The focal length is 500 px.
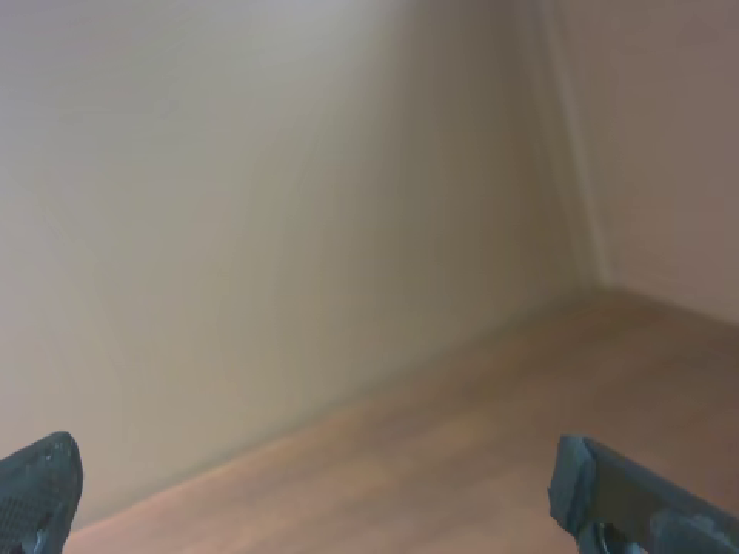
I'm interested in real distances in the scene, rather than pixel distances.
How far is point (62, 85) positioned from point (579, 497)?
2.157ft

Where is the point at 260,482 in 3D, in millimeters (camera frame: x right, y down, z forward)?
(-141, 265, 634)

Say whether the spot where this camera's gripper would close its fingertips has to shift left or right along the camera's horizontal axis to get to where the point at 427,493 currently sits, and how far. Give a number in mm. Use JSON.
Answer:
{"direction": "right", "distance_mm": 68}

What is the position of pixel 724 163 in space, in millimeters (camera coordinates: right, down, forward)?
(379, -122, 569)

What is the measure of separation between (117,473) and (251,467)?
0.191m

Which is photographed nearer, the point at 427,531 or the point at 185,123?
the point at 427,531

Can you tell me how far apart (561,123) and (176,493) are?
75.6cm

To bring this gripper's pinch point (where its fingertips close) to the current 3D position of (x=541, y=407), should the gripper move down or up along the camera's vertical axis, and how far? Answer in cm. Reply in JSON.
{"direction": "down", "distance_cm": 11.8}

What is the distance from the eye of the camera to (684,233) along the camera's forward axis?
2.126 ft

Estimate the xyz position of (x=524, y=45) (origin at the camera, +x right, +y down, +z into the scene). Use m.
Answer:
(0.210, -0.318, 0.702)

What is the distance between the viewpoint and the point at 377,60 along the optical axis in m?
0.648

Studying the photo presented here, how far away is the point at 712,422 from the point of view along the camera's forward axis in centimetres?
50.4

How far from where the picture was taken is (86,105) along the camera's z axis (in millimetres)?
559

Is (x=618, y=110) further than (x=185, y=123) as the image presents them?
Yes

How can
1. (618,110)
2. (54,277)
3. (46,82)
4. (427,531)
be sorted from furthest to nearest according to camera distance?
1. (618,110)
2. (54,277)
3. (46,82)
4. (427,531)

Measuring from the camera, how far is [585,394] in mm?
596

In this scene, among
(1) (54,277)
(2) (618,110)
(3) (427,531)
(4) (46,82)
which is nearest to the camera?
(3) (427,531)

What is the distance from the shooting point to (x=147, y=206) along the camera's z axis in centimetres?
60.3

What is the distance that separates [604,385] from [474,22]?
1.603 feet

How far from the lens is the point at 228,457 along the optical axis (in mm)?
707

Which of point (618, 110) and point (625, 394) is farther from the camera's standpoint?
point (618, 110)

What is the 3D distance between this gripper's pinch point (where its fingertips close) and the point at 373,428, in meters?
0.597

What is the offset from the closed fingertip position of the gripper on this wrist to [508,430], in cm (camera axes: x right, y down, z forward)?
(16.6, 14.0, 49.0)

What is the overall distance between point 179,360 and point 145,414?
0.298ft

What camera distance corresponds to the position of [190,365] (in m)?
0.664

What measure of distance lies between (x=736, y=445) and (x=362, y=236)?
1.484 ft

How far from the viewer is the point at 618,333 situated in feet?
2.261
